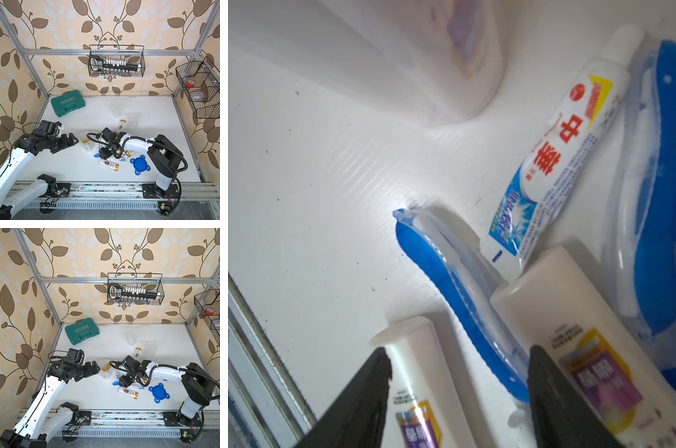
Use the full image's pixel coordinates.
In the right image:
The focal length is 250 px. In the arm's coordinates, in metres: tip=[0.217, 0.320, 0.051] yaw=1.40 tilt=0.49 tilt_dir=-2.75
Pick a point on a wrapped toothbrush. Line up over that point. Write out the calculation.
Wrapped toothbrush: pixel (451, 272)
Spot straight below the gripper: (472, 326)
Gap right in the image ≈ -0.010 m
Gap up in the image ≈ 0.025 m
Image right, in the arm's axes = (cos(yaw), sin(yaw)) = (cos(1.40), sin(1.40)) = (0.170, 0.985)
Image up, in the arm's axes = (-sin(yaw), cos(yaw)) = (-0.985, 0.170)
Move = gap right · image right + gap up · image up = -0.010 · (0.170, 0.985) + 0.025 · (-0.985, 0.170) = (-0.026, -0.006) m
Goal = tip + move = (0.217, 0.320) + (-0.026, -0.006) = (0.191, 0.314) m
Distance to move = √((-0.026)² + (-0.006)²) = 0.027 m
Already lined up (within 0.02 m)? 0.027 ≥ 0.02, so no
